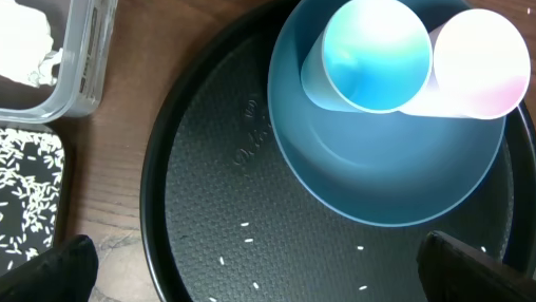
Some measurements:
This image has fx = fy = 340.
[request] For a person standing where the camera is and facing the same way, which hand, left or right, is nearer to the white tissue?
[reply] Left.
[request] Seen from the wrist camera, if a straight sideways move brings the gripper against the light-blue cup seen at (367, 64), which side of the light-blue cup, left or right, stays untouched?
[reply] Right.
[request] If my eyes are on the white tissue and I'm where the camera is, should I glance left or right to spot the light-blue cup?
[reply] Right.
